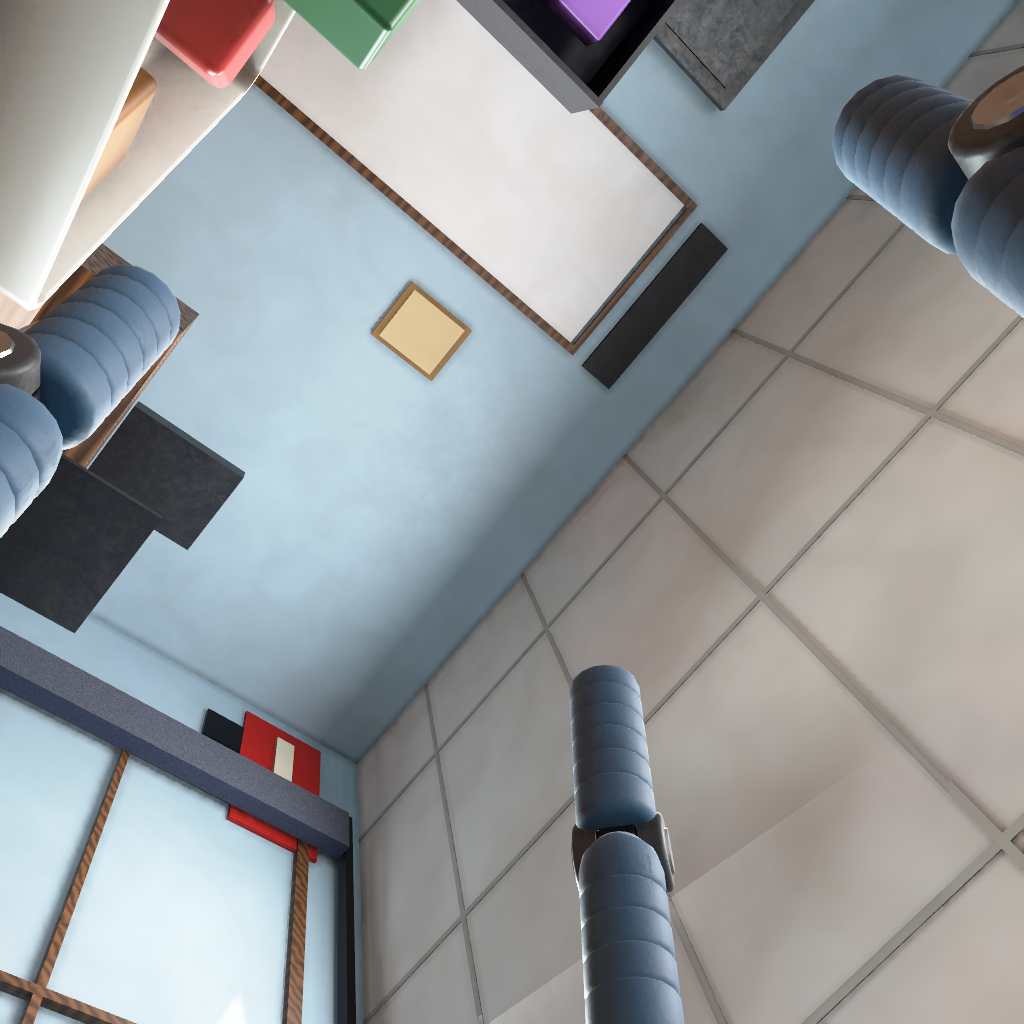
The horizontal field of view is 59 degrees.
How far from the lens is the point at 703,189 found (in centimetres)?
410.0

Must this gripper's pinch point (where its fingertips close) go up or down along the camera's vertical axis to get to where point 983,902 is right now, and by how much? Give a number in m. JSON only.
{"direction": "down", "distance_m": 0.839}

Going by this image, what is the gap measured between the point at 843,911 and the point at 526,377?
9.056 ft

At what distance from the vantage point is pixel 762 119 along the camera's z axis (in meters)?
4.036

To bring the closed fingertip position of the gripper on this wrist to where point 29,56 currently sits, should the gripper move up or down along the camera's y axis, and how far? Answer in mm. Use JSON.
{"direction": "up", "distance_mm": 72}

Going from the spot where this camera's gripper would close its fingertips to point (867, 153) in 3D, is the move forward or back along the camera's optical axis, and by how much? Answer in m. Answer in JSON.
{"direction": "back", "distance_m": 0.044}

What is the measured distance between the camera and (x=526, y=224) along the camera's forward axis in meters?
4.003

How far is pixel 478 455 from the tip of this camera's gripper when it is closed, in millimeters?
4209

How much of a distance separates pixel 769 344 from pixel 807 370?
0.402m

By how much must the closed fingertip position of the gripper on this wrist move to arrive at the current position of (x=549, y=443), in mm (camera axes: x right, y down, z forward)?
(180, -318, 4241)

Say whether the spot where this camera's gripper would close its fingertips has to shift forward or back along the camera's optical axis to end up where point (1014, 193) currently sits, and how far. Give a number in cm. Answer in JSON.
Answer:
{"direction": "back", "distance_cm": 7.7}

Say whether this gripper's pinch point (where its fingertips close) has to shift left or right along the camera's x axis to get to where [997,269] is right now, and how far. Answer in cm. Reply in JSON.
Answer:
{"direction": "right", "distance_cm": 4.5}

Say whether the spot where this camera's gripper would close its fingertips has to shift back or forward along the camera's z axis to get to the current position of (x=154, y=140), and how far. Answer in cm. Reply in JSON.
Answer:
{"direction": "forward", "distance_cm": 12.0}

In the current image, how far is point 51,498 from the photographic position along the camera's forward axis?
2.440 meters

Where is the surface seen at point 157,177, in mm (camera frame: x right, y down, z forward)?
(-111, -105, 282)

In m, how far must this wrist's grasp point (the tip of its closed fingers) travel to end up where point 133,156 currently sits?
0.190

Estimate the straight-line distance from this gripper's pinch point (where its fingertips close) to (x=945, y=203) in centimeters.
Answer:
7.8

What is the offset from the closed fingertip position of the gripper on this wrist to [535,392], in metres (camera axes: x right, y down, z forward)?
(0.108, -0.555, 4.136)

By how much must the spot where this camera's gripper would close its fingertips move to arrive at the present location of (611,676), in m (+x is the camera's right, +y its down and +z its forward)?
(0.018, 0.054, 0.031)

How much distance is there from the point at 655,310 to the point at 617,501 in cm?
92.0
